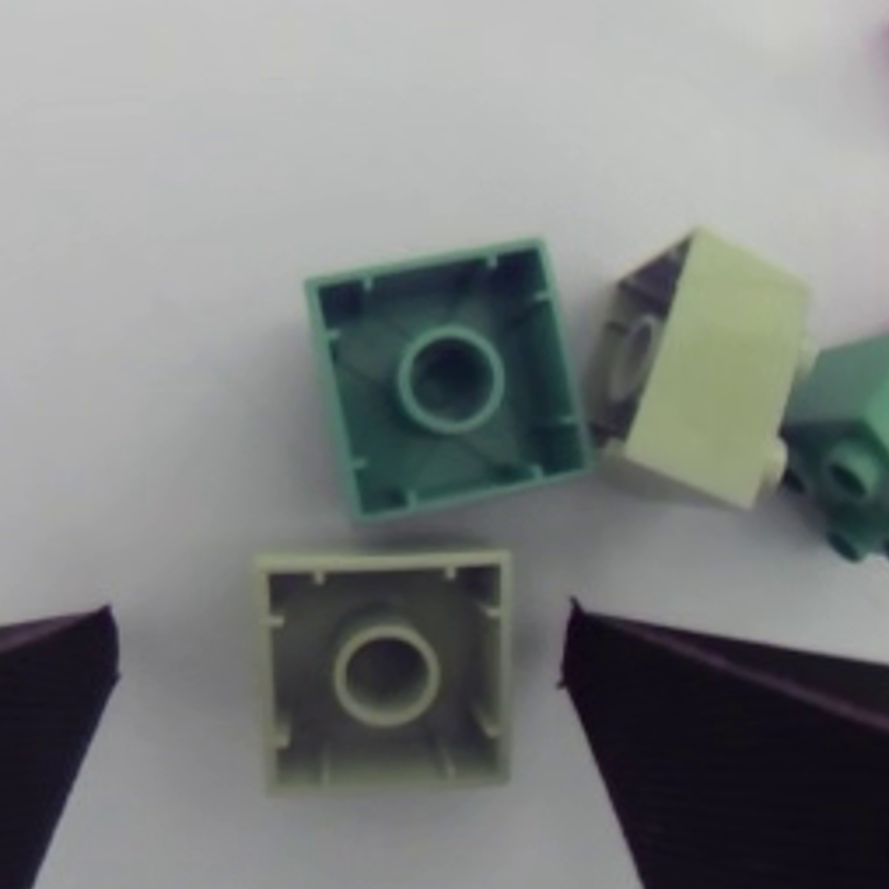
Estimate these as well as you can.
Question: How wide should I open the fingers to get around the green brick at (453, 379)? I need it in cm.
Answer: 3.0

Question: what depth is the pale olive brick at (386, 666) at
I need it in cm.
Answer: 10.1

Question: At what distance from the camera does the green brick at (453, 379) appear? I need it in cm.
Answer: 10.2

